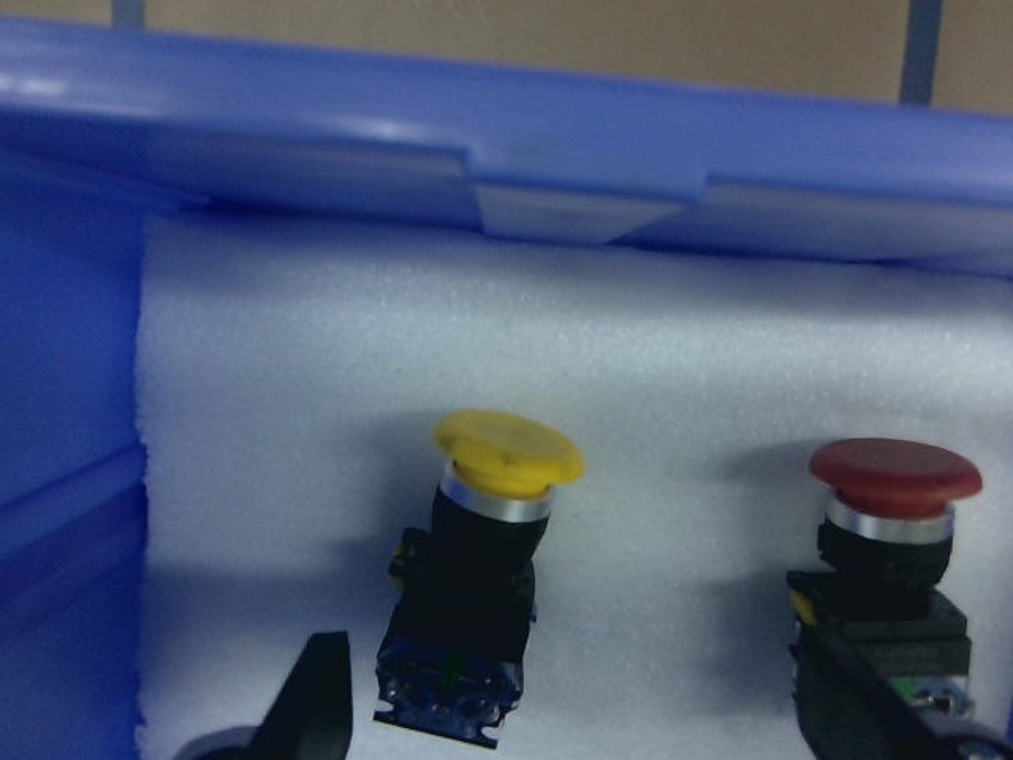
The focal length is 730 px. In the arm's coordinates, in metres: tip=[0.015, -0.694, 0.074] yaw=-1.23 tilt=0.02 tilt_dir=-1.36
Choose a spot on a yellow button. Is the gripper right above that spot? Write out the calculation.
Yellow button: pixel (504, 455)
Where the gripper would land: (551, 561)
Gap right in the image ≈ -0.013 m
Gap up in the image ≈ 0.038 m
Image right, in the arm's axes = (cos(yaw), sin(yaw)) = (cos(-1.23), sin(-1.23)) = (0.334, -0.942)
Image up, in the arm's axes = (-sin(yaw), cos(yaw)) = (0.942, 0.334)
Move = gap right × image right + gap up × image up = -0.013 × (0.334, -0.942) + 0.038 × (0.942, 0.334) = (0.031, 0.025) m
New position = tip + move = (0.015, -0.694) + (0.031, 0.025) = (0.046, -0.669) m
Distance to move = √(0.031² + 0.025²) = 0.040 m
Lined up (within 0.02 m)? 0.040 ≥ 0.02, so no
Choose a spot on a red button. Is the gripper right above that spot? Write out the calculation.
Red button: pixel (880, 475)
Where the gripper would land: (551, 561)
Gap right in the image ≈ 0.078 m
Gap up in the image ≈ 0.031 m
Image right, in the arm's axes = (cos(yaw), sin(yaw)) = (cos(-1.23), sin(-1.23)) = (0.334, -0.942)
Image up, in the arm's axes = (-sin(yaw), cos(yaw)) = (0.942, 0.334)
Move = gap right × image right + gap up × image up = 0.078 × (0.334, -0.942) + 0.031 × (0.942, 0.334) = (0.055, -0.063) m
New position = tip + move = (0.015, -0.694) + (0.055, -0.063) = (0.070, -0.757) m
Distance to move = √(0.055² + (-0.063)²) = 0.084 m
Lined up (within 0.02 m)? 0.084 ≥ 0.02, so no
